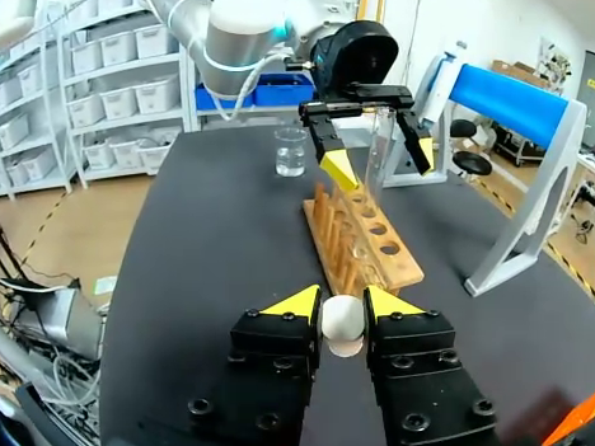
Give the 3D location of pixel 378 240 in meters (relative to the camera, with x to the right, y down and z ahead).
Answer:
(0.082, 0.019, 0.268)

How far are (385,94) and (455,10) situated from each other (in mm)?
3030

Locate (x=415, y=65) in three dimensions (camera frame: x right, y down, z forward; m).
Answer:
(1.166, -1.618, 2.215)

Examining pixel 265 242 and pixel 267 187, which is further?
pixel 267 187

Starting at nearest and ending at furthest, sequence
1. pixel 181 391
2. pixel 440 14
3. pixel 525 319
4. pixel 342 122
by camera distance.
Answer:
pixel 181 391 → pixel 525 319 → pixel 342 122 → pixel 440 14

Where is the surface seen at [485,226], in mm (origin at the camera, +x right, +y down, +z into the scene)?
(337, 16, 402)

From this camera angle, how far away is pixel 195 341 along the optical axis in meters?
0.264

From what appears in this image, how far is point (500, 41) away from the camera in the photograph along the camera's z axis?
2024 mm

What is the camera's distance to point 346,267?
0.994ft

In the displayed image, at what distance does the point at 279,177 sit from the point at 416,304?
1.176 ft

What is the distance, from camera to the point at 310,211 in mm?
426

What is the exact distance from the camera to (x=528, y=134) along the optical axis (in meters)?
0.217

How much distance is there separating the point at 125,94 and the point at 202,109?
2.193 feet

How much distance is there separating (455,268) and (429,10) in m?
2.849

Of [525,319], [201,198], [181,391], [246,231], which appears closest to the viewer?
[181,391]

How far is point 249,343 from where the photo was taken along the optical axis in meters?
0.077

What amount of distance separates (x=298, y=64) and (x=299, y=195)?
0.251 meters

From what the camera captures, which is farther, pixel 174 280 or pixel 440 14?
pixel 440 14

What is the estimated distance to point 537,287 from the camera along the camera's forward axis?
279 mm

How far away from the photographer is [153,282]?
1.059 ft

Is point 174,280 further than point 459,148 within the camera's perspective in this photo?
No

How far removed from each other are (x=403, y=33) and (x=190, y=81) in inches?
79.27

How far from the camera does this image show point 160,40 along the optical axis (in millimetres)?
1366
